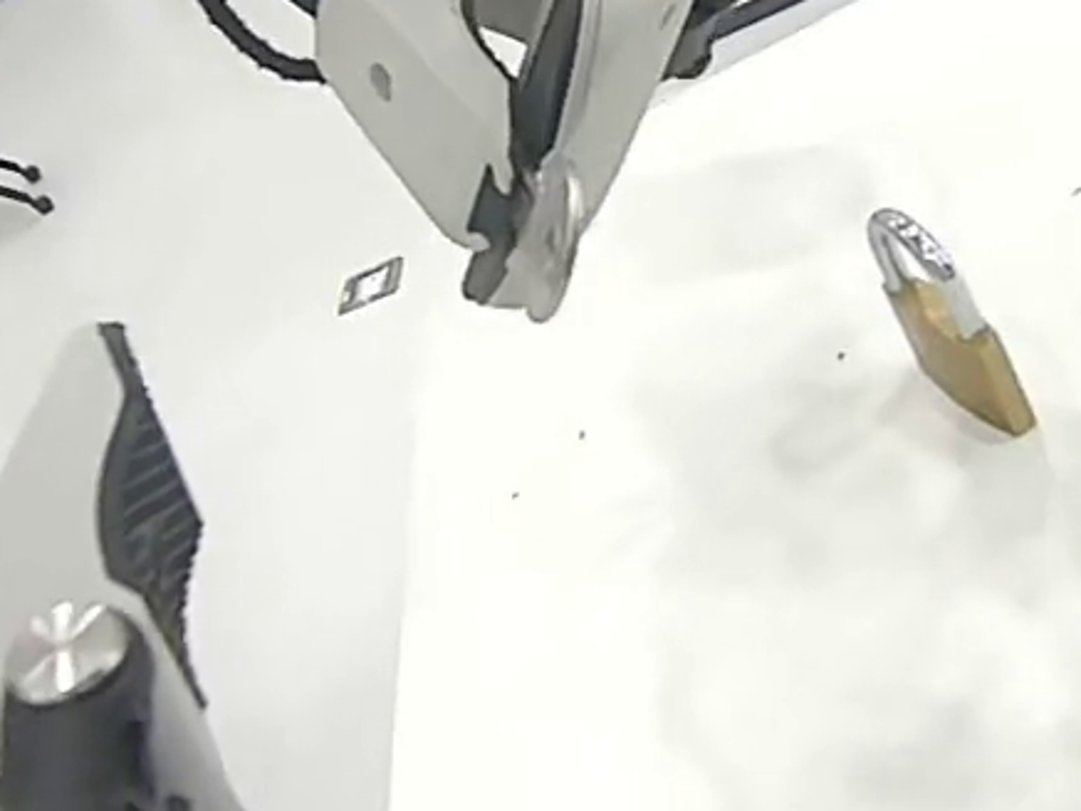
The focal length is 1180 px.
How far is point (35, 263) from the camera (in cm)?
364.0
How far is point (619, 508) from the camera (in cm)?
35.8
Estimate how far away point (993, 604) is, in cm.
26.6
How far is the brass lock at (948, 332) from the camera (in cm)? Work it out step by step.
Actual size ~ 6.8 cm
Opposite edges: (874, 210), (1011, 436)
Size in pixels = sqrt((1011 - 874)**2 + (436 - 210)**2) = 264 px
Depth = focal length * actual size / size in pixels = 1180 * 6.8 / 264 = 30.4 cm
